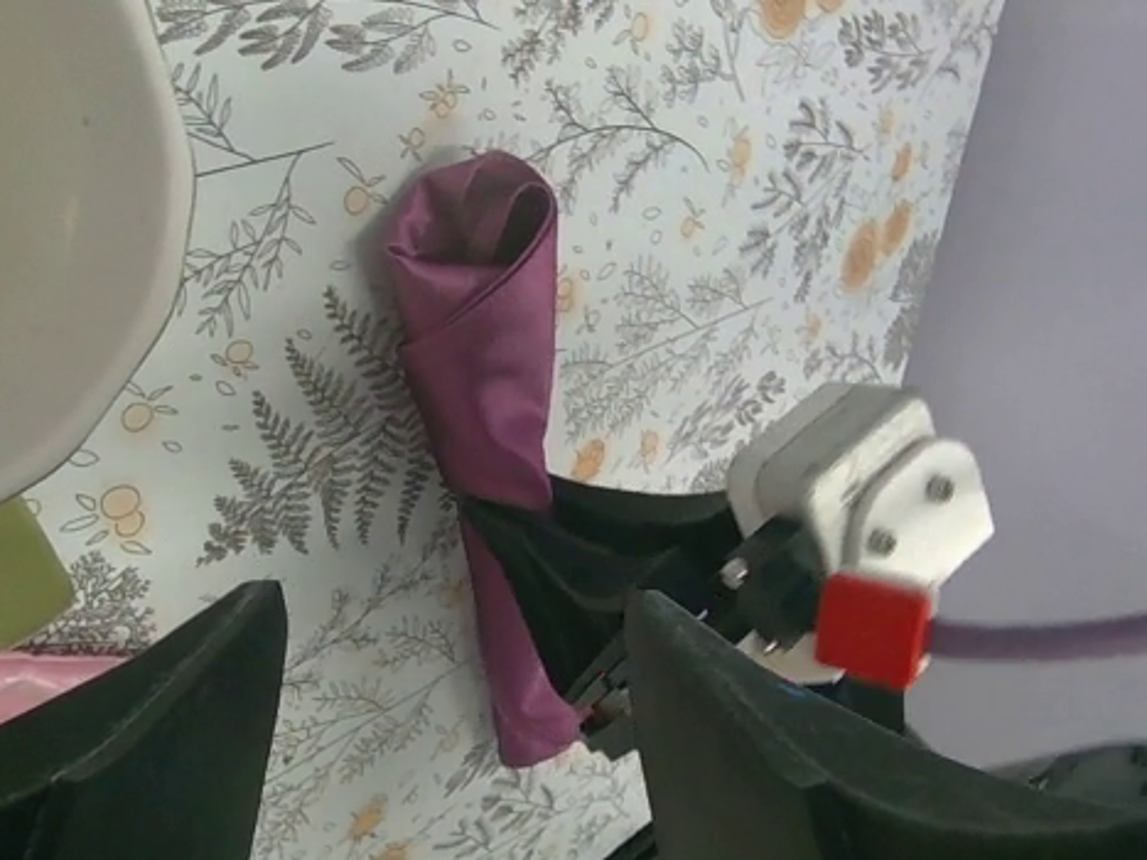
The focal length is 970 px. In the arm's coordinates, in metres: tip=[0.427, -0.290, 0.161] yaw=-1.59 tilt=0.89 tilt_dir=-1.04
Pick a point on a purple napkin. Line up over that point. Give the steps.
Purple napkin: at (470, 246)
Going straight down, the gripper lands at: (51, 391)
Error right in the picture ≈ 0.123 m
Error up in the picture ≈ 0.018 m
Picture right, in the arm's axes = (cos(yaw), sin(yaw)) = (cos(-1.59), sin(-1.59)) = (-0.019, -1.000)
Picture up, in the arm's axes = (-sin(yaw), cos(yaw)) = (1.000, -0.019)
Move = error right × picture right + error up × picture up = 0.123 × (-0.019, -1.000) + 0.018 × (1.000, -0.019) = (0.016, -0.123) m
Target = tip + move = (0.427, -0.290) + (0.016, -0.123) = (0.443, -0.413) m
Distance to move = √(0.016² + (-0.123)²) = 0.124 m
Lined up before moving (within 0.02 m)? 0.124 ≥ 0.02, so no
